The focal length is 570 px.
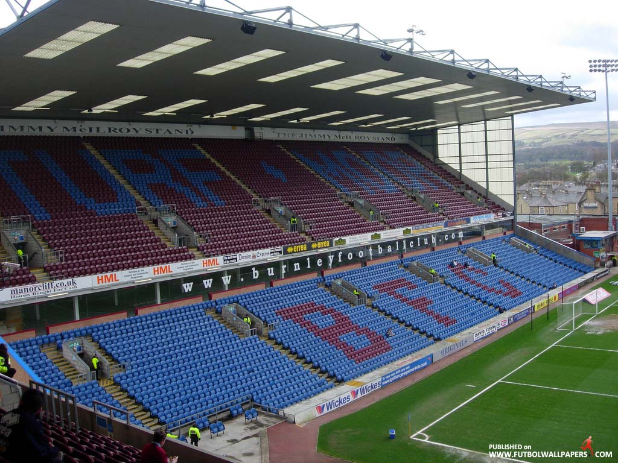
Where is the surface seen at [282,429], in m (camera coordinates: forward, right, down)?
(21.31, -1.00, 7.37)

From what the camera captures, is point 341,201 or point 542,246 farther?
point 542,246

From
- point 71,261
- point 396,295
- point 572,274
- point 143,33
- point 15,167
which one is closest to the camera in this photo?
point 143,33

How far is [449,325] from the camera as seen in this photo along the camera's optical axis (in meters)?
34.5

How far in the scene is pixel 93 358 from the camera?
21500 mm

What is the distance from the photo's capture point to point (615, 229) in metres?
58.0

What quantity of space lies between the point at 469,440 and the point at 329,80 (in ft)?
57.5

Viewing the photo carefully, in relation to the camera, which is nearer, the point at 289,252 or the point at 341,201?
the point at 289,252

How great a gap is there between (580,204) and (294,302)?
2225 inches

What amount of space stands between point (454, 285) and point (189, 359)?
22474 millimetres

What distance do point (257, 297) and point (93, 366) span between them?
393 inches

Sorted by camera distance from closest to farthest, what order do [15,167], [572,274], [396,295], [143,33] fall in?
[143,33] → [15,167] → [396,295] → [572,274]

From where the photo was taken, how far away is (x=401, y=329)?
3222 cm

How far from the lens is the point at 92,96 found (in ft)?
88.1

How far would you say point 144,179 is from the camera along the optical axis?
1296 inches

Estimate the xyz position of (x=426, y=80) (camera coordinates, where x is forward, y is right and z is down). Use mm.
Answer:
(30391, 6222, -8014)

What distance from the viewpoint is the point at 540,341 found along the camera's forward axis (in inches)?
1287

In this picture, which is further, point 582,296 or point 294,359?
point 582,296

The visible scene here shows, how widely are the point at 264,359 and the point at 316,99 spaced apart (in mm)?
15720

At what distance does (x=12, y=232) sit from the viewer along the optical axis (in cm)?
2453

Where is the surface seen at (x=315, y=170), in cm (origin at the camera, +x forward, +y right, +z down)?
(4438, 54, -474)

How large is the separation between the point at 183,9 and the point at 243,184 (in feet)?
70.1

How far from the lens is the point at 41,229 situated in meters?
25.4
